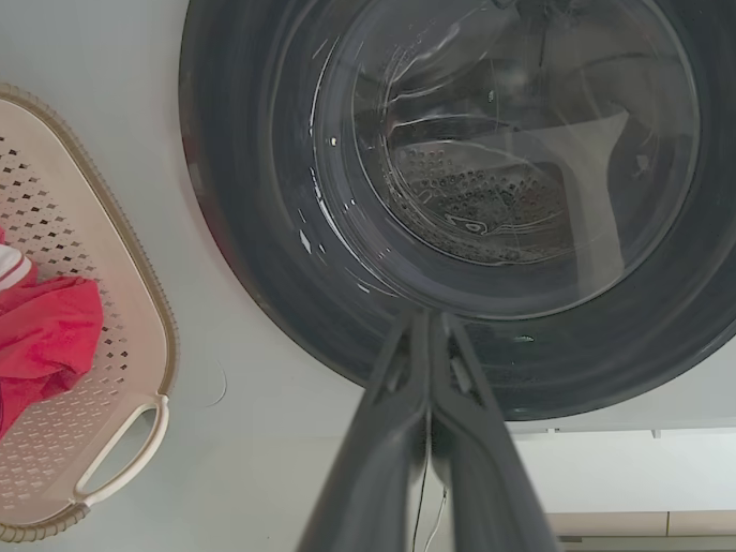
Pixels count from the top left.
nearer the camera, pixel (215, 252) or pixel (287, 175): pixel (287, 175)
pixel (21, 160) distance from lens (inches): 16
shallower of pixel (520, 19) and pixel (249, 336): pixel (520, 19)
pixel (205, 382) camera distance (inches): 22
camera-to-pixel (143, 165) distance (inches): 18
